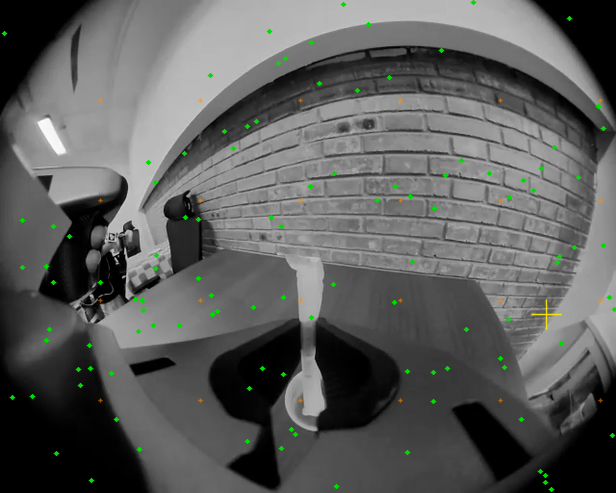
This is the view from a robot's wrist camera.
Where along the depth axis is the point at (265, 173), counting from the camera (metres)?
Approximately 0.499 metres
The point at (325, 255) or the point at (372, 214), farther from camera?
The point at (325, 255)
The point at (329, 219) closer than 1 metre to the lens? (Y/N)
Y
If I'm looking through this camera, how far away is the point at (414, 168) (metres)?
Approximately 0.297 metres
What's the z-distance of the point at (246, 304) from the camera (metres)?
Approximately 0.365 metres
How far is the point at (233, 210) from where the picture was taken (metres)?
Approximately 0.649 metres
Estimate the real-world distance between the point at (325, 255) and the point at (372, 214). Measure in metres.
Approximately 0.213 metres
